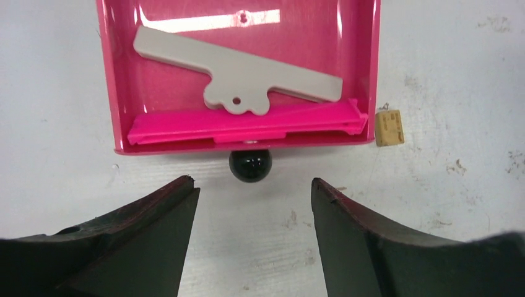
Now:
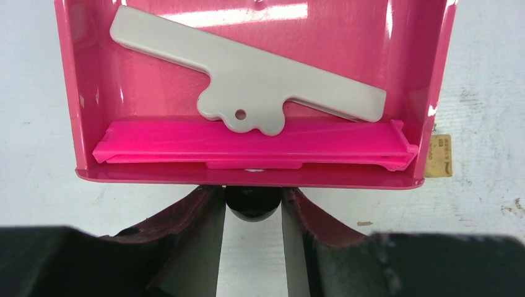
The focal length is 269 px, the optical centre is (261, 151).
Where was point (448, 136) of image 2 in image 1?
[398, 111]
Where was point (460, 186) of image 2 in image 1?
[412, 152]
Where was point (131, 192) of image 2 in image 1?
[138, 175]
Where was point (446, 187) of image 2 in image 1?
[401, 154]
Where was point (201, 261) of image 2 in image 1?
on the gripper
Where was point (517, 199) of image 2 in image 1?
[458, 160]
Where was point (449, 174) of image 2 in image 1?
[402, 141]
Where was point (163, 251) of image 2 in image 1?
on the gripper
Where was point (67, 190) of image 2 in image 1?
[80, 177]
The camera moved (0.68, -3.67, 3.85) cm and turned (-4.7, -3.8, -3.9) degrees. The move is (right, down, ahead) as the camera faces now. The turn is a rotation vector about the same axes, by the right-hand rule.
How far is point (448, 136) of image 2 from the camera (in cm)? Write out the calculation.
Same point in image 1: (398, 111)
Lens distortion: small
Corrected for the turn = (398, 111) rotated by (4.7, 3.8, 3.9) degrees = (427, 97)
Parallax in y = 97 - 136 = -39 px
Pixels from centre = 97 - 151 = -54 px
Depth = (focal length * move down - pixels from centre * move ahead) / parallax = (269 * (-3.67) - (-54) * 3.85) / (-39) = (-987.23 - (-207.9)) / (-39) = -779.33 / (-39) = 20.0 cm
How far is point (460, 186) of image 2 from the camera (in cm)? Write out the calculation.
Same point in image 1: (412, 152)
Lens distortion: small
Corrected for the turn = (412, 152) rotated by (4.7, 3.8, 3.9) degrees = (437, 141)
Parallax in y = 141 - 186 = -45 px
Pixels from centre = 141 - 151 = -10 px
Depth = (focal length * move down - pixels from centre * move ahead) / parallax = (269 * (-3.67) - (-10) * 3.85) / (-45) = (-987.23 - (-38.5)) / (-45) = -948.73 / (-45) = 21.1 cm
